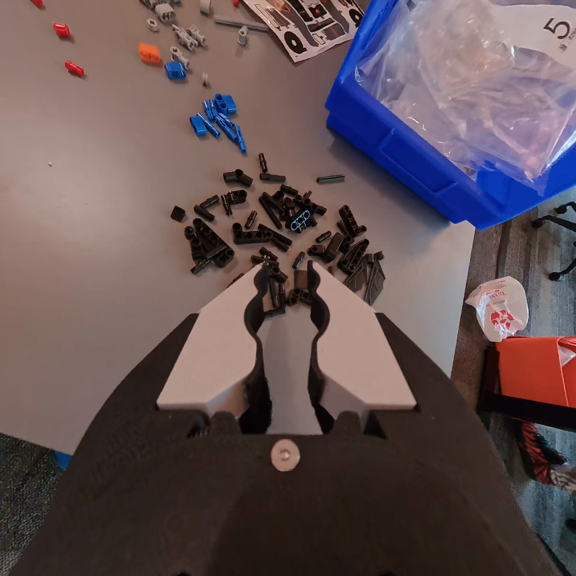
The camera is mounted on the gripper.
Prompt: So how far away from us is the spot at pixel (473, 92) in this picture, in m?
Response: around 0.211 m

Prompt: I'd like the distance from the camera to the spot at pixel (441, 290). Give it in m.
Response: around 0.255 m

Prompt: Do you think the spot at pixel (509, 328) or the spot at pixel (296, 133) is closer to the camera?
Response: the spot at pixel (296, 133)

